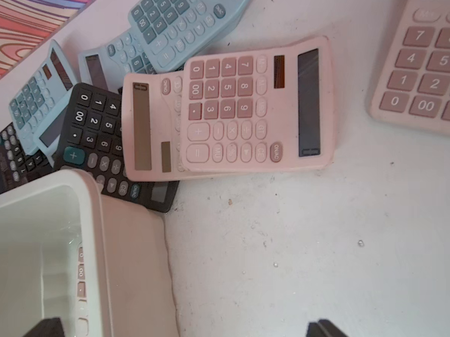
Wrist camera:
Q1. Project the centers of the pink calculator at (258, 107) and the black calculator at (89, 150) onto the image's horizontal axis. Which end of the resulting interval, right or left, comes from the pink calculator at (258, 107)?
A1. right

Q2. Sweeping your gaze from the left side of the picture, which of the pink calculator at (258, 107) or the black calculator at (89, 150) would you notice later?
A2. the pink calculator

